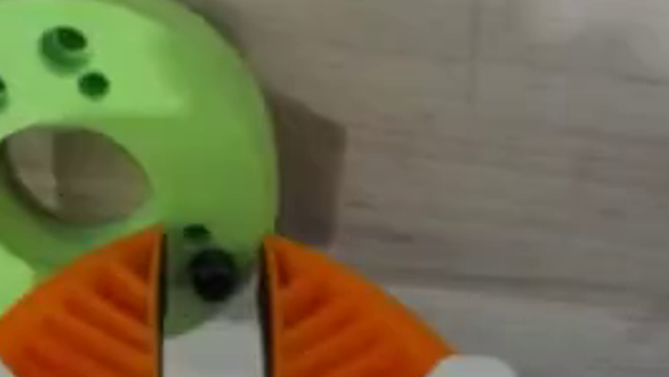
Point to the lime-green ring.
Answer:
[64, 144]

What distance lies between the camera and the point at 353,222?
0.725ft

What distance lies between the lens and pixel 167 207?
192 mm

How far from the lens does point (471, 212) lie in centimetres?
22.3

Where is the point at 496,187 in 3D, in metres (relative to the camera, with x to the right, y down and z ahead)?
(0.036, 0.000, 0.220)

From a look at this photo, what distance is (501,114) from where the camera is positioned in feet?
0.690

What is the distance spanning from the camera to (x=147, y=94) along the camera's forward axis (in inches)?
7.44

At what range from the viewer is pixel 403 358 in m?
0.154

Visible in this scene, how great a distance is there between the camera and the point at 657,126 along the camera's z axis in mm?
215

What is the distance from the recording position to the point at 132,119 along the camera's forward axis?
0.189 meters

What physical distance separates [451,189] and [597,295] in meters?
0.050

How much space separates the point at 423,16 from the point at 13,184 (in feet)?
0.321

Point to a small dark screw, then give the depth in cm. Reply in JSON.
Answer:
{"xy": [207, 275], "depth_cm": 19.3}

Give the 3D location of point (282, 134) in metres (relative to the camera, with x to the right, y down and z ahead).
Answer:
(-0.012, -0.012, 0.209)

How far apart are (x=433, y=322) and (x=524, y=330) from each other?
0.078 ft

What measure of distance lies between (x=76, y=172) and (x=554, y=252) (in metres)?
0.116
